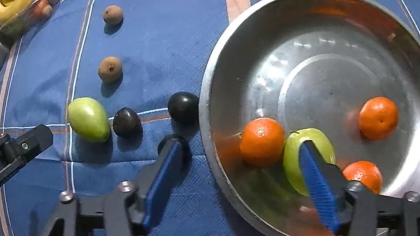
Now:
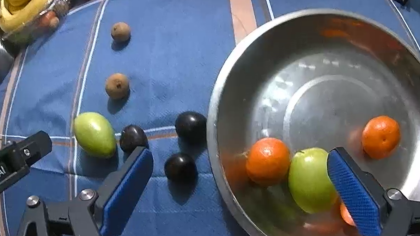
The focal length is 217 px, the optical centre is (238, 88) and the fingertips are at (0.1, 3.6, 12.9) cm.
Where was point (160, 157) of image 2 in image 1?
[154, 139]
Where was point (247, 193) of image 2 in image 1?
[242, 175]
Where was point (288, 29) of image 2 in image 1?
[283, 7]
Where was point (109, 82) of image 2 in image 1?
[102, 65]
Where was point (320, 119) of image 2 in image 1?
[315, 99]
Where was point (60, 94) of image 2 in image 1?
[55, 82]
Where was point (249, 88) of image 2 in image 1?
[243, 67]
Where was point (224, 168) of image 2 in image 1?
[217, 150]
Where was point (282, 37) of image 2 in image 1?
[276, 15]
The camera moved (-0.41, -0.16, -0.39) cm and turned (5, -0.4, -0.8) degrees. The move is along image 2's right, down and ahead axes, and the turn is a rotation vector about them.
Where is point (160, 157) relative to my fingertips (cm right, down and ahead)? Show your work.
Same point in image 1: (154, 139)
Lens distortion: too large to triangulate
Depth by eye ≈ 17.8 cm
Right of the camera ≈ -7.0 cm
Down from the camera ≈ 6.2 cm
From the fingertips = (right, down, depth) - fingertips = (-7.0, 6.2, 17.8) - (0.1, 3.6, 12.9) = (-7.1, 2.6, 4.9) cm
Is that point where the fingertips would close? no
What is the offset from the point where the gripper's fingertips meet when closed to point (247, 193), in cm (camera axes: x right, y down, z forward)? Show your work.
Same point in image 1: (242, 175)
Lens distortion: too large to triangulate
Depth by eye ≈ 14.7 cm
Right of the camera ≈ 0.7 cm
Down from the camera ≈ 7.8 cm
From the fingertips = (right, down, depth) - fingertips = (0.7, 7.8, 14.7) - (0.1, 3.6, 12.9) = (0.6, 4.2, 1.8) cm
Is that point where the fingertips would close? no
